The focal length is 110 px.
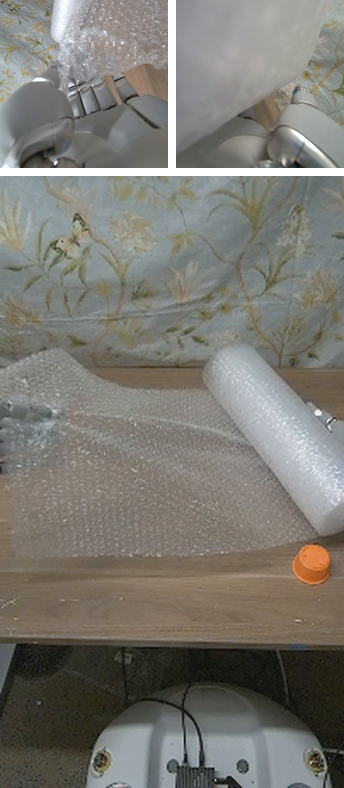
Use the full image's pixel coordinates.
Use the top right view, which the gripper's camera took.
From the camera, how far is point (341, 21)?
0.462 metres

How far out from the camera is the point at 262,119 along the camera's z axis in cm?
30.2

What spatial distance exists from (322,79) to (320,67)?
4.6 cm

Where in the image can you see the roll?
(189, 65)

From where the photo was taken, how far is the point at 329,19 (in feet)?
1.573

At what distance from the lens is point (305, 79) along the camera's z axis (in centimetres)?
48.4

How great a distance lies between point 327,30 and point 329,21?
0.113 feet

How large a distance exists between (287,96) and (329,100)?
0.457 feet

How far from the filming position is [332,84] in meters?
0.442

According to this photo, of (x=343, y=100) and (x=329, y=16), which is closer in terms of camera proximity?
(x=343, y=100)

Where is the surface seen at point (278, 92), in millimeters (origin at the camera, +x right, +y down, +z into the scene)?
(79, 37, 514)

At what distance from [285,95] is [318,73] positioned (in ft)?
0.464

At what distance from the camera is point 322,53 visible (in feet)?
1.539

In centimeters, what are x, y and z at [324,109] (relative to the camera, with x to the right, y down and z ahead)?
(21.7, 8.3, 42.7)

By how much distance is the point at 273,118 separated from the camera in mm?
384

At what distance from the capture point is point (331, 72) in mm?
453
